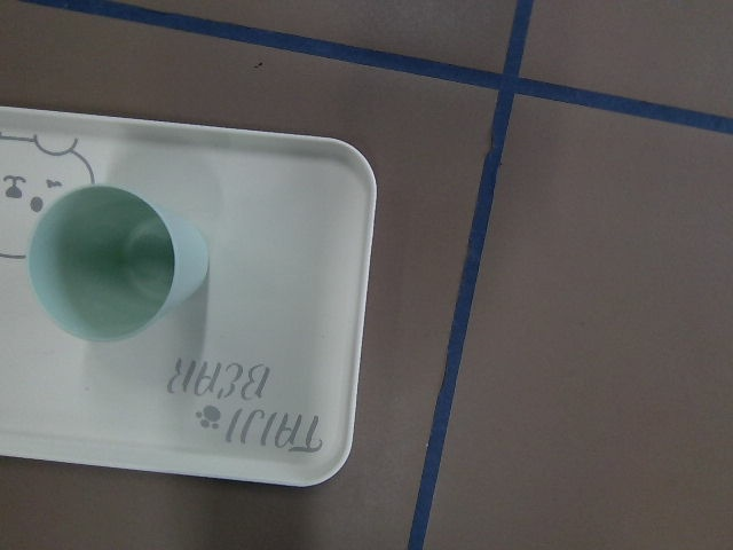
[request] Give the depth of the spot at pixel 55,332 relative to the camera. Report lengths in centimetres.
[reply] about 34.7 cm
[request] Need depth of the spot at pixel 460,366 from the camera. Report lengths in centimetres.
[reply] about 35.0 cm
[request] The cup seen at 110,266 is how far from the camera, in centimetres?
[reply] about 32.8 cm
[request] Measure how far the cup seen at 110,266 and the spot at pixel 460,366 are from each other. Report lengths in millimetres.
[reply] about 232 mm
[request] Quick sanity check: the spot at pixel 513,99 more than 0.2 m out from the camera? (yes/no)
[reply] yes
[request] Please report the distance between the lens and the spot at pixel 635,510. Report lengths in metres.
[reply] about 0.357 m
